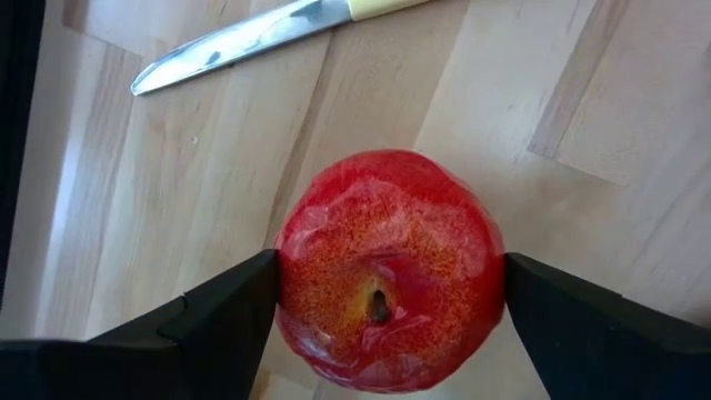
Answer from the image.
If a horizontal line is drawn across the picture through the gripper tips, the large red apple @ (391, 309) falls below it.
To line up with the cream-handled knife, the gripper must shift left.
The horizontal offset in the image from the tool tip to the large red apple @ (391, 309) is 0.2 centimetres to the left.
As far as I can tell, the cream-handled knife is 13.5 centimetres from the camera.
